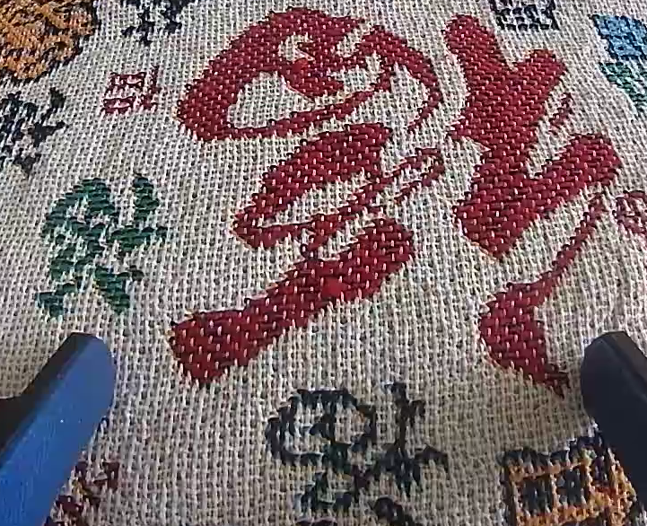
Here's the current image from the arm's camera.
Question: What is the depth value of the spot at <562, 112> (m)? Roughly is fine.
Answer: 0.15

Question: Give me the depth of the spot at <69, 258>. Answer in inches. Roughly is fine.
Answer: 5

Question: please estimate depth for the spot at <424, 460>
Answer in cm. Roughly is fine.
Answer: 11

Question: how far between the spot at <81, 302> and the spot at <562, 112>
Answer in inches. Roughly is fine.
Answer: 5

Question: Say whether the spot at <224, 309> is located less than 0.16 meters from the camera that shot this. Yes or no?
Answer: Yes.

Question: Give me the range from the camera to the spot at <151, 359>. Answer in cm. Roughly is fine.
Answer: 12

